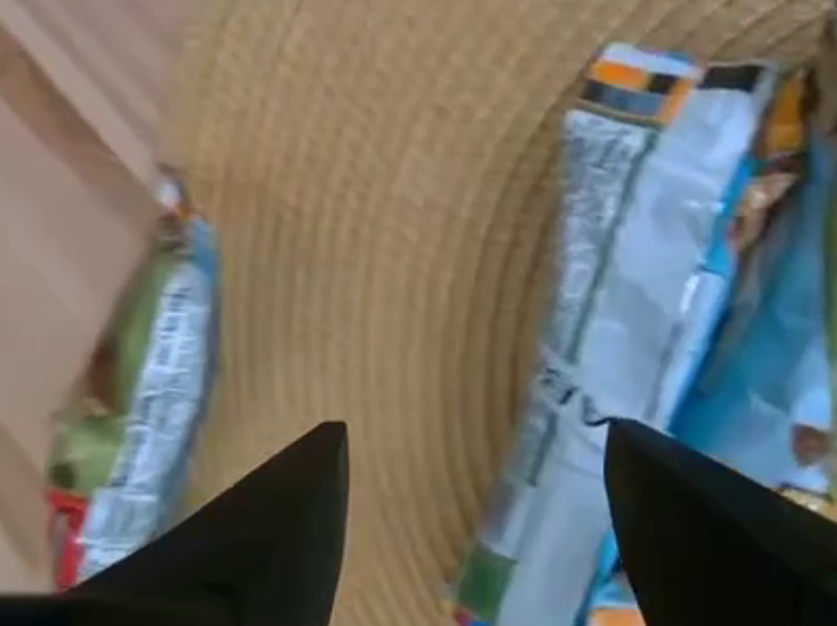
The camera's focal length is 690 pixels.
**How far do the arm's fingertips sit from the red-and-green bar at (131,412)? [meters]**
approx. 0.089 m

